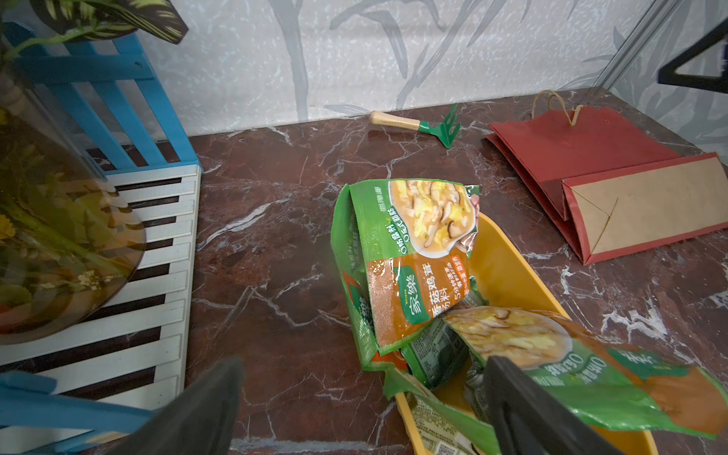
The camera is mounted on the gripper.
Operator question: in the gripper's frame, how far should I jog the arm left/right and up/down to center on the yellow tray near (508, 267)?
Right 5.8 inches and down 2.5 inches.
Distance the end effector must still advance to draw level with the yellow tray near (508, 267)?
6.0 inches.
